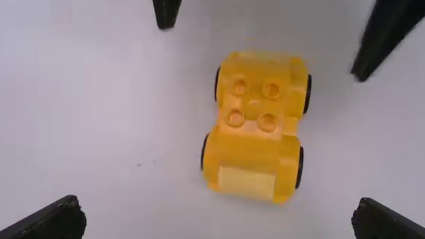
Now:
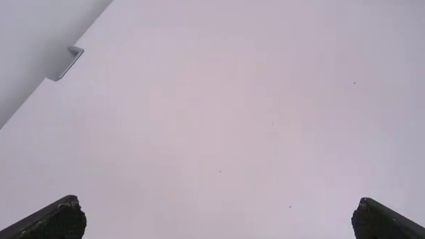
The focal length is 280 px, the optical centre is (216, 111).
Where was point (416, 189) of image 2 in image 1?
[389, 125]
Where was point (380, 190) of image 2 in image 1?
[348, 137]
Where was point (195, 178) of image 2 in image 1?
[109, 181]
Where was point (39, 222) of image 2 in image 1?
on the gripper
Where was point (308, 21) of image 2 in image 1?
out of view
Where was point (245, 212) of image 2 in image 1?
[185, 210]
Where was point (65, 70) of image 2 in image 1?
out of view
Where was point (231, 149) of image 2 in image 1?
[149, 129]
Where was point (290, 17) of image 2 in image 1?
out of view
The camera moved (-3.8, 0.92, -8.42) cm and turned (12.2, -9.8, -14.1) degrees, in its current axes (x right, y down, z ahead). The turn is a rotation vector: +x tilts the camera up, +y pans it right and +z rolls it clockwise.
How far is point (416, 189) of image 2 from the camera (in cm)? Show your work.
Match in image 1: (389, 125)
Lens distortion: small
Without the rotation = (389, 125) rotated by (-12.2, 9.8, 14.1) degrees = (457, 250)
Parallax in y = 250 - 189 = 61 px
Pixels from centre = 250 - 111 = 139 px
Depth = (focal length * move down - pixels from centre * move ahead) / parallax = (280 * 0.92 - 139 * (-8.42)) / 61 = (257.6 - (-1170.38)) / 61 = 1427.98 / 61 = 23.4 cm
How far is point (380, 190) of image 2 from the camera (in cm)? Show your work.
Match in image 1: (348, 137)
Lens distortion: small
Without the rotation = (348, 137) rotated by (-12.2, 9.8, 14.1) degrees = (402, 249)
Parallax in y = 249 - 190 = 59 px
Pixels from centre = 249 - 111 = 138 px
Depth = (focal length * move down - pixels from centre * move ahead) / parallax = (280 * 0.92 - 138 * (-8.42)) / 59 = (257.6 - (-1161.96)) / 59 = 1419.56 / 59 = 24.1 cm
